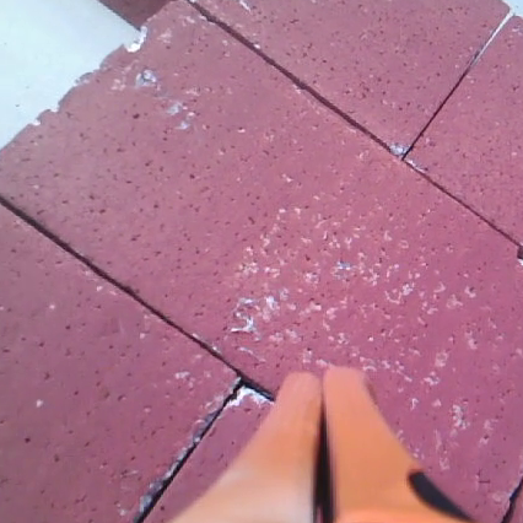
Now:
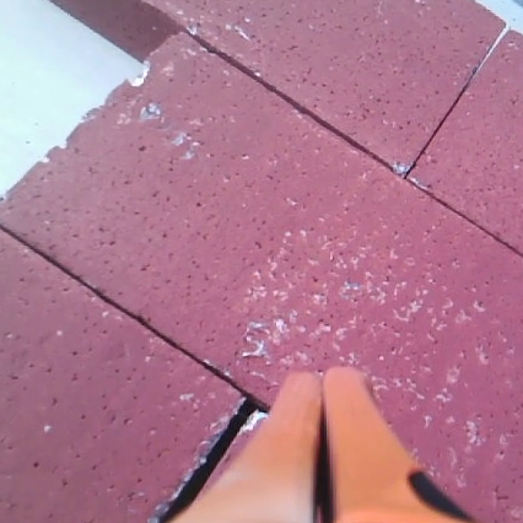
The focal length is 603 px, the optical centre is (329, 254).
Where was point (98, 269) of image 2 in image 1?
[87, 237]
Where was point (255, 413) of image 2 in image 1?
[242, 388]
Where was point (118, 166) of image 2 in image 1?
[111, 133]
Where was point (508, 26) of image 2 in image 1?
[512, 11]
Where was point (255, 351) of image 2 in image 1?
[245, 327]
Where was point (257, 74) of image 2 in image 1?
[256, 46]
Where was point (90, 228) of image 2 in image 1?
[80, 195]
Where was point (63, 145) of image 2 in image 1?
[54, 109]
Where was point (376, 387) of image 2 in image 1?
[365, 370]
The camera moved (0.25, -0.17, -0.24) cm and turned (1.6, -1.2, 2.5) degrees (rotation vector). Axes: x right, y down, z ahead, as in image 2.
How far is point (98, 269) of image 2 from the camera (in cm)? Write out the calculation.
Same point in image 1: (87, 237)
Lens distortion: small
Without the rotation = (87, 237) rotated by (-1.6, 1.2, -2.5) degrees = (101, 264)
Disparity in y = 264 − 269 = -5 px, too small to triangulate
Estimated depth ≈ 23.3 cm
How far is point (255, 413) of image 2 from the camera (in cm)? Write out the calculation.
Same point in image 1: (242, 388)
Lens distortion: small
Without the rotation = (242, 388) rotated by (-1.6, 1.2, -2.5) degrees = (261, 409)
Disparity in x = 261 − 255 = 6 px, too small to triangulate
Estimated depth ≈ 22.6 cm
